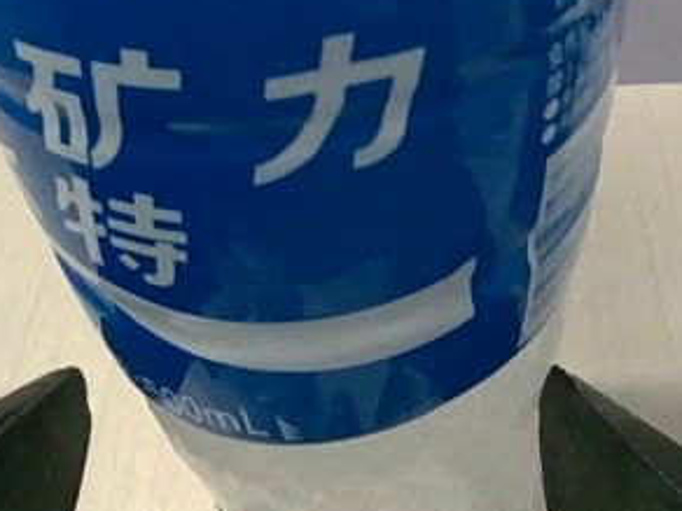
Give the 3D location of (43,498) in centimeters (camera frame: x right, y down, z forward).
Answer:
(-4.2, 3.4, 12.8)

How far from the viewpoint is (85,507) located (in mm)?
203

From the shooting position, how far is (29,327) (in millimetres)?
233

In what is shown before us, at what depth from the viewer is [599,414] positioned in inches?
4.61

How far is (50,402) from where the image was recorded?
0.130 meters

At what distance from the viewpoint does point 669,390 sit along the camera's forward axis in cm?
20.9

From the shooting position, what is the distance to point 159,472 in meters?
0.207

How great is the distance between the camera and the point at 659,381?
0.211 m

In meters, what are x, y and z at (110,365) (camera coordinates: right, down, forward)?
(-0.057, 0.027, 0.226)

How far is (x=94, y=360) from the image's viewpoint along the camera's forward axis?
0.226 metres

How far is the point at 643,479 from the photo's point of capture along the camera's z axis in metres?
0.095

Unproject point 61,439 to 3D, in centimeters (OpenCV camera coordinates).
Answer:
(-4.2, 2.8, 13.7)
